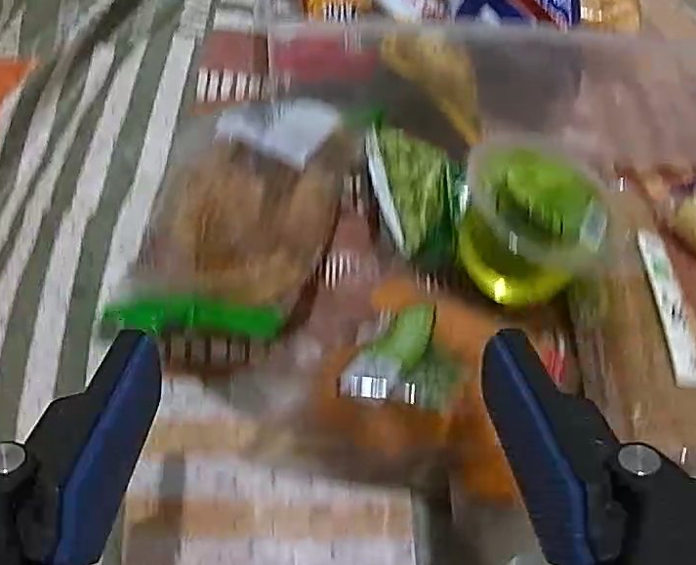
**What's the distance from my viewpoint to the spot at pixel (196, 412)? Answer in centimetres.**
17.7 centimetres.

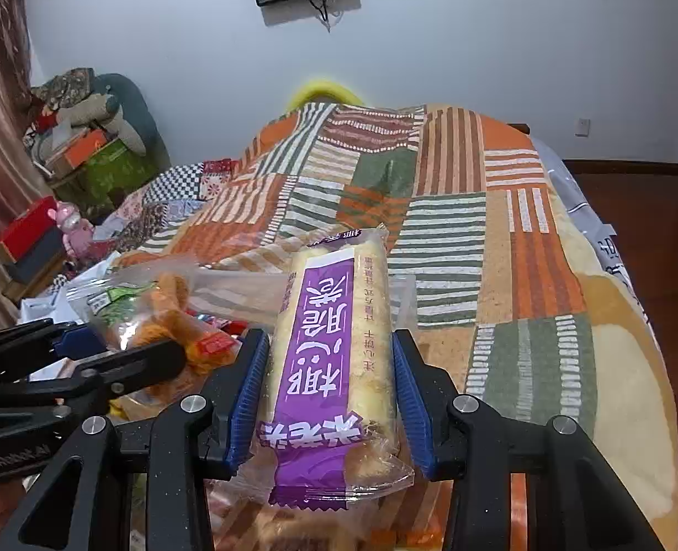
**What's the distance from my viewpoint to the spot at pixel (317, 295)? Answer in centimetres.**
12.8 centimetres.

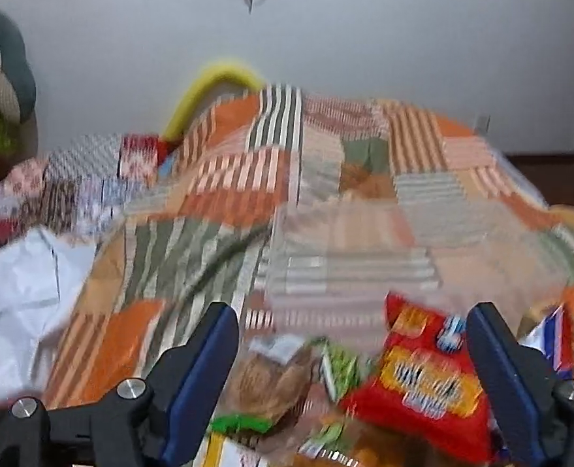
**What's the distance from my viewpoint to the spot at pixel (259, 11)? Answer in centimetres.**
142.3 centimetres.

